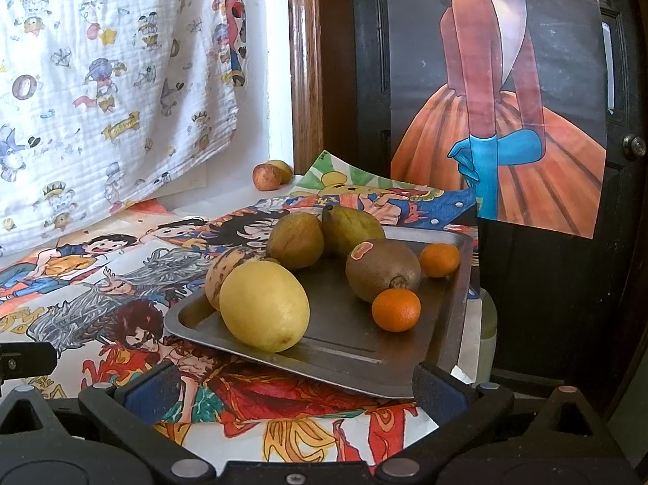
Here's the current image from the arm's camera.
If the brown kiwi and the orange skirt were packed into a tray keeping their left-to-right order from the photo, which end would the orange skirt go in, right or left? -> Right
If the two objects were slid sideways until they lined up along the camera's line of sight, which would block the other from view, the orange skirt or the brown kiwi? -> The brown kiwi
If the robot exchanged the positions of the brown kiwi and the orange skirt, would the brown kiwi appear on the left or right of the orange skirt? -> Right
